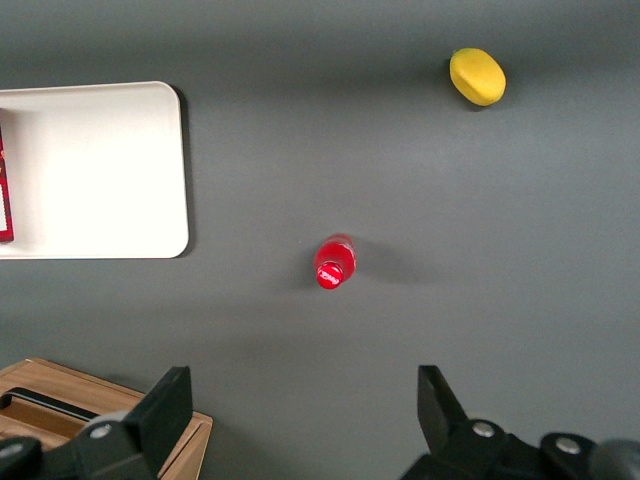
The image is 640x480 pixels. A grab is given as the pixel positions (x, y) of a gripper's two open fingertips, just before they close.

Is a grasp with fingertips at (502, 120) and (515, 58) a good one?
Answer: No

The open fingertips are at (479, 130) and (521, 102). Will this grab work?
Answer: No

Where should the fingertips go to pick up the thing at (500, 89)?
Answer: [[451, 97], [497, 59]]

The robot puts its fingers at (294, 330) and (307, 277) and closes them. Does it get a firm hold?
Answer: No

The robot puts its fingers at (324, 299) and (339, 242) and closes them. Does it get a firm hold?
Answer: Yes

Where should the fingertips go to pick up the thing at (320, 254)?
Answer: [[329, 302], [333, 238]]

